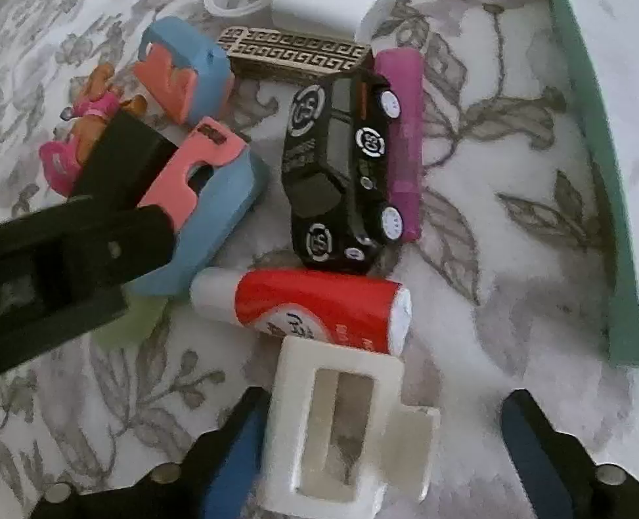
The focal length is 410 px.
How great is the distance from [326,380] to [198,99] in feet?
0.41

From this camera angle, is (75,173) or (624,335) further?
(75,173)

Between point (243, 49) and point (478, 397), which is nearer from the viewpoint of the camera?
point (478, 397)

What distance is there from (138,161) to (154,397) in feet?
0.31

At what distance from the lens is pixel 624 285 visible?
8.8 centimetres

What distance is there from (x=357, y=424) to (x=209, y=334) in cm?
6.5

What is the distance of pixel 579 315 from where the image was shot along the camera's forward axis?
0.11m

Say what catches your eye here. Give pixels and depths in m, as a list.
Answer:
- empty teal tray (594, 99): 0.100 m

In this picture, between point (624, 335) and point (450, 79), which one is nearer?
point (624, 335)

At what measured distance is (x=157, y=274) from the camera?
0.14 meters

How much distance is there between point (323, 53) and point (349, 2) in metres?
0.03

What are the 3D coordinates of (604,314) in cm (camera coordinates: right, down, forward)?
(9.2, 1.7, 10.7)

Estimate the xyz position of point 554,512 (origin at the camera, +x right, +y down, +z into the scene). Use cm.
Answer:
(4.8, 5.4, 6.2)

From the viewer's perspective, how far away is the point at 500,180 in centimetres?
13.0

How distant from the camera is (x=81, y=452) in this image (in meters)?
0.15

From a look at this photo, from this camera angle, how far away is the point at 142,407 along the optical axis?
0.494ft

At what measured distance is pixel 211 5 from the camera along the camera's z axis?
0.588ft

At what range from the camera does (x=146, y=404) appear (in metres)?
0.15
